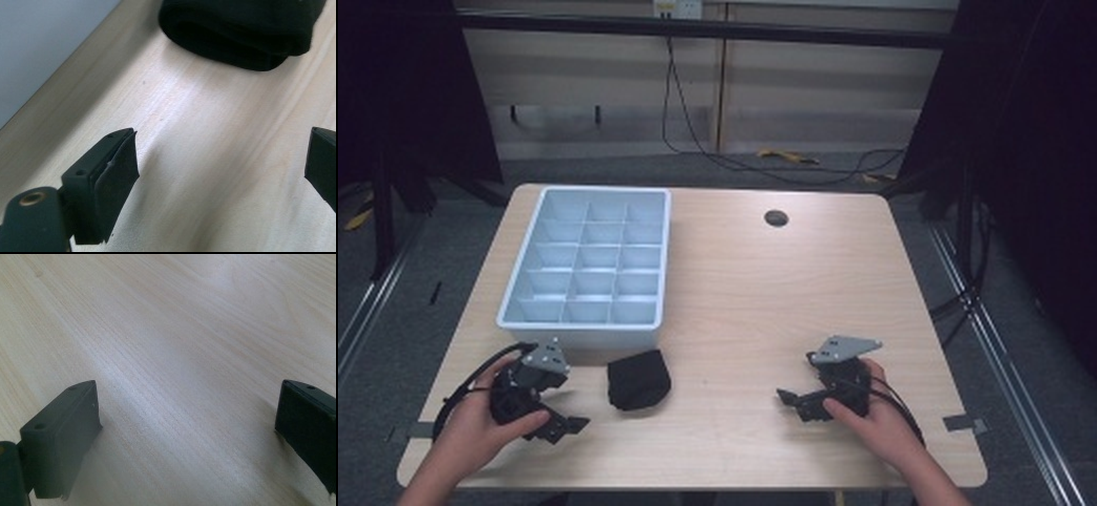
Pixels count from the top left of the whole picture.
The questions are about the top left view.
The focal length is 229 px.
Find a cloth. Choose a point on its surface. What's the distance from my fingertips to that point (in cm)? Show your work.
Where the fingertips would meet: at (219, 141), depth: about 11.4 cm
Cloth: at (239, 31), depth: about 10.3 cm
Ahead = object depth - fingertip depth = 10.3 - 11.4 = -1.1 cm
Right of the fingertips: about 0.9 cm
Down from the fingertips: about -5.0 cm
Straight-line distance = sqrt(ahead^2 + right^2 + down^2) = sqrt((-1.1)^2 + 0.9^2 + (-5.0)^2) = 5.2 cm
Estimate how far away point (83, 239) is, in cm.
6.7
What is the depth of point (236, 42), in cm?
12.3
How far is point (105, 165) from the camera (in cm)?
7.1
